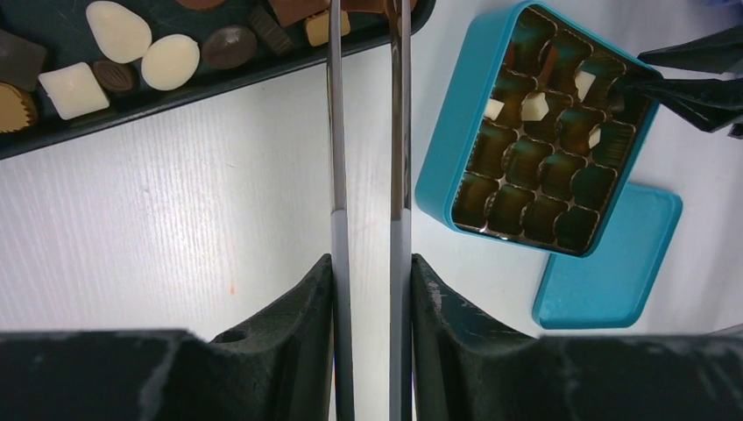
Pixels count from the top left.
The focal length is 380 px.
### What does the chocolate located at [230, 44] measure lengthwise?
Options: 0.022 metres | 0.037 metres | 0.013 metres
0.037 metres

